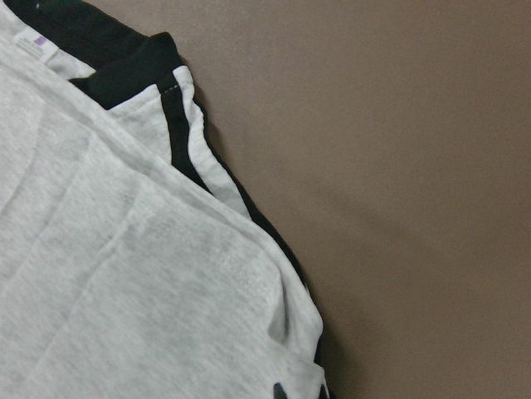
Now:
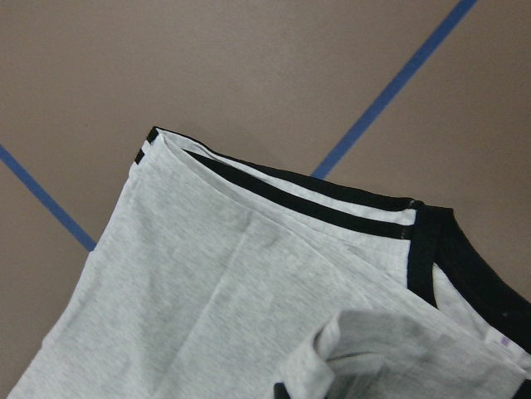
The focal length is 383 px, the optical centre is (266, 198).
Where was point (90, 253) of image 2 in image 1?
out of view
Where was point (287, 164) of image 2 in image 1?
out of view
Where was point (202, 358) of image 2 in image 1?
out of view
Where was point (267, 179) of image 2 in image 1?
out of view
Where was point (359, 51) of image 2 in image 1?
out of view
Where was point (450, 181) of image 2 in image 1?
out of view
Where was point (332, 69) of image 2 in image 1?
out of view
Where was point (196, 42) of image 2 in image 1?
out of view
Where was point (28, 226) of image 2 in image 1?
out of view
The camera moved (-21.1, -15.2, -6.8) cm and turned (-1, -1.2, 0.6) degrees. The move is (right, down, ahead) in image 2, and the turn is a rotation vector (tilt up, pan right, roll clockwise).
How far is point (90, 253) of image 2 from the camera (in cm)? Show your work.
Match in image 1: out of view, so can't triangulate
Depth ≈ 33.1 cm
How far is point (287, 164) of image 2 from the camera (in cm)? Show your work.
Match in image 1: out of view, so can't triangulate
Depth ≈ 30.4 cm
